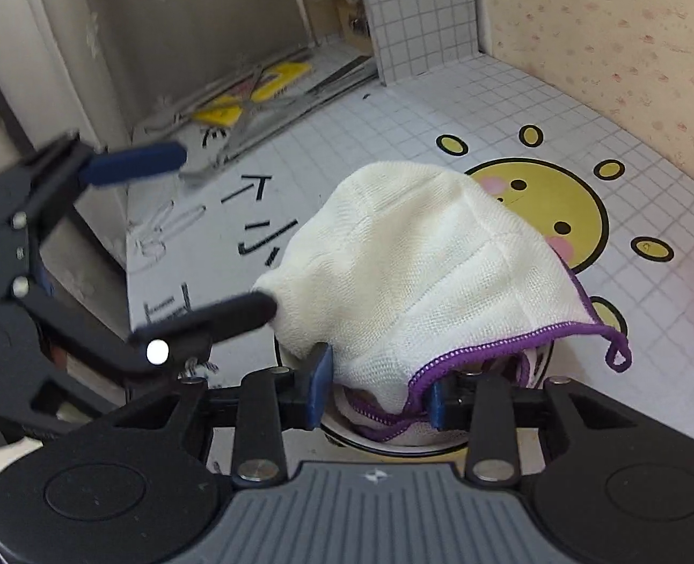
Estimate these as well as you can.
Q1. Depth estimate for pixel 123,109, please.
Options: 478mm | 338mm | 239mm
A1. 478mm

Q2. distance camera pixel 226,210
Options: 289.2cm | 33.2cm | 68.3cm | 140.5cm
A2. 33.2cm

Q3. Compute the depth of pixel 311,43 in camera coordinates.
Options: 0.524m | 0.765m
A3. 0.524m

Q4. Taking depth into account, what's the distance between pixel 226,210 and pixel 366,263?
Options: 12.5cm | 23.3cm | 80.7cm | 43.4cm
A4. 23.3cm

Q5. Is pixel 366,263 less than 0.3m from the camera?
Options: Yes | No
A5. Yes

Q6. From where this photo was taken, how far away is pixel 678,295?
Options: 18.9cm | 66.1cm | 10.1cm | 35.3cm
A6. 18.9cm

